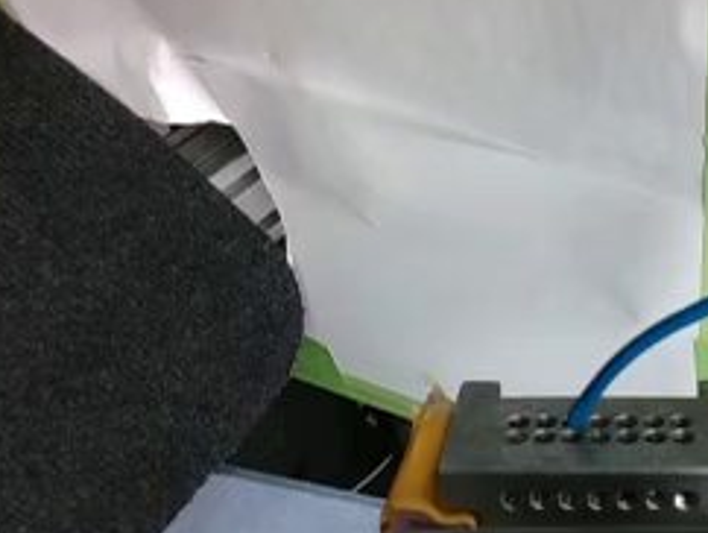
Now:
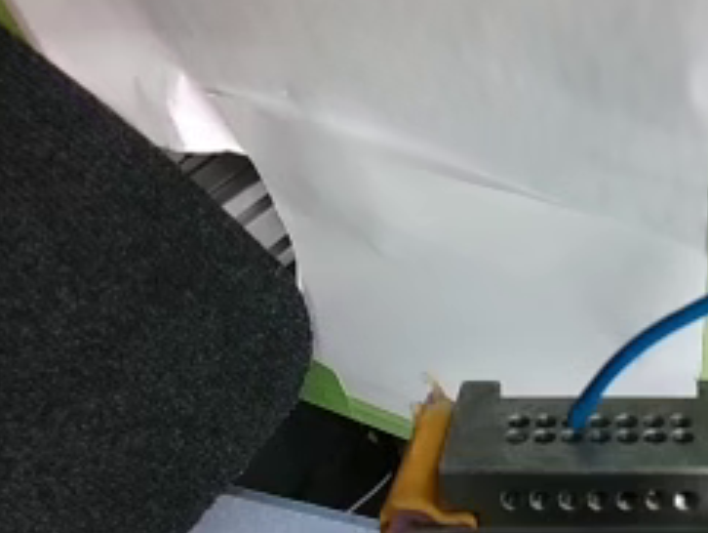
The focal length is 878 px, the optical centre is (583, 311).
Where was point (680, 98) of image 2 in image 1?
[671, 40]
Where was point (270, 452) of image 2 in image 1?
[269, 436]
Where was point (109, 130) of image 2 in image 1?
[91, 101]
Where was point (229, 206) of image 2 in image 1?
[216, 179]
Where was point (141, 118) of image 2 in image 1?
[123, 88]
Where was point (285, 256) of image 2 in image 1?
[274, 231]
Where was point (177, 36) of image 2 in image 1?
[155, 0]
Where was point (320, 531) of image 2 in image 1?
[315, 509]
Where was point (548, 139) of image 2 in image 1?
[536, 92]
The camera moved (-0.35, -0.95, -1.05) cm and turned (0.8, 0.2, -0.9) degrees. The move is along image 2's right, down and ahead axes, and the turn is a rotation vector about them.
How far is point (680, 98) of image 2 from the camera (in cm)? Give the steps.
Match in image 1: (671, 40)
Lens distortion: small
With the camera's turn undone = (671, 40) rotated by (-0.8, -0.2, 0.9) degrees = (672, 55)
Parallax in y = 55 - 98 = -43 px
Pixels from centre = 55 - 311 = -256 px
Depth = (focal length * move down - pixels from centre * move ahead) / parallax = (878 * (-0.95) - (-256) * (-1.05)) / (-43) = (-834.1 - 268.8) / (-43) = -1102.9 / (-43) = 25.6 cm
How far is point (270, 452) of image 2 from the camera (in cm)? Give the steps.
Match in image 1: (269, 436)
Lens distortion: small
With the camera's turn undone = (269, 436) rotated by (-0.8, -0.2, 0.9) degrees = (263, 444)
Parallax in y = 444 - 452 = -8 px, too small to triangulate
Depth by eye ~ 81.4 cm
